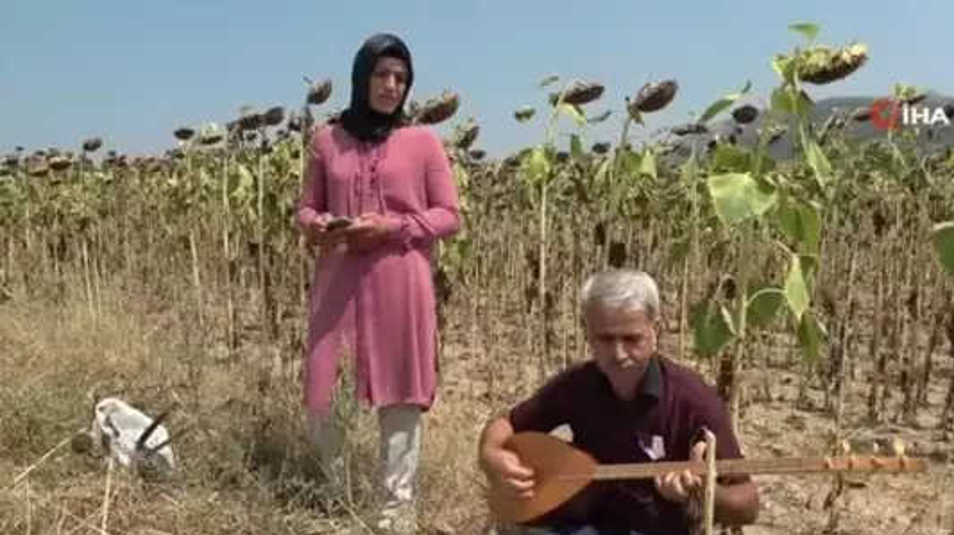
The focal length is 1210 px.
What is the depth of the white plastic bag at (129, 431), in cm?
358.1
